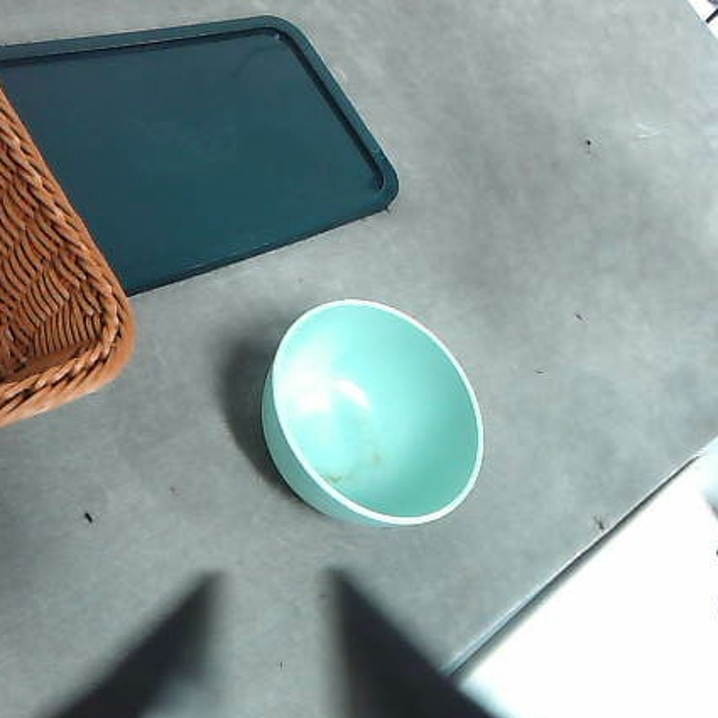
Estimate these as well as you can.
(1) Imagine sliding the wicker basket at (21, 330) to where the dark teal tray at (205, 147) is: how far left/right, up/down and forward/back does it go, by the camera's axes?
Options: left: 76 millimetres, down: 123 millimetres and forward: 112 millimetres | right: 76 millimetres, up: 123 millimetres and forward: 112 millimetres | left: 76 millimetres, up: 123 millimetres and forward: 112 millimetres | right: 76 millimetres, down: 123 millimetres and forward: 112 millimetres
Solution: right: 76 millimetres, up: 123 millimetres and forward: 112 millimetres
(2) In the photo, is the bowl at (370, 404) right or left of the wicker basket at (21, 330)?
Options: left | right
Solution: right
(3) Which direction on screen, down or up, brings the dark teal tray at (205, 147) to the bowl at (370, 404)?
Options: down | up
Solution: down
